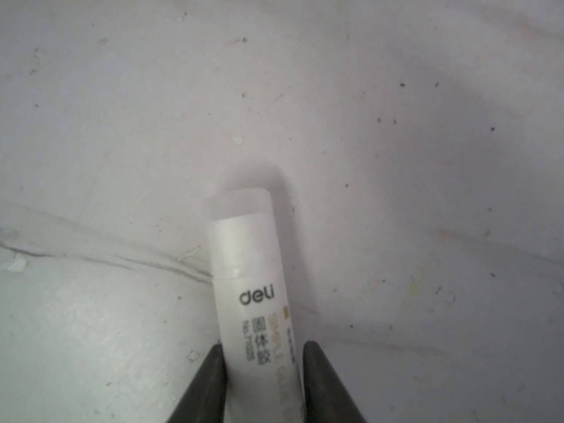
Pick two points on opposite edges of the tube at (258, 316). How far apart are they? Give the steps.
Physical size ≈ 2.3 cm
Endpoints: (218, 321), (289, 313)
Apparent size = √((289 − 218)² + (321 − 313)²) = 71 px
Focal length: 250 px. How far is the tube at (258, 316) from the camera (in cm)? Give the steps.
Distance from the camera = focal length × physical size / apparent size = 250 × 2.3 / 71 = 8.1 cm
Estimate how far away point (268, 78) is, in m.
0.11
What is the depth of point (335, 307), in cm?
10.4
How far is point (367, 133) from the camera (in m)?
0.11
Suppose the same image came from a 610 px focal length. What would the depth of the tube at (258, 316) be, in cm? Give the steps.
Distance from the camera = focal length × physical size / apparent size = 610 × 2.3 / 71 = 19.8 cm
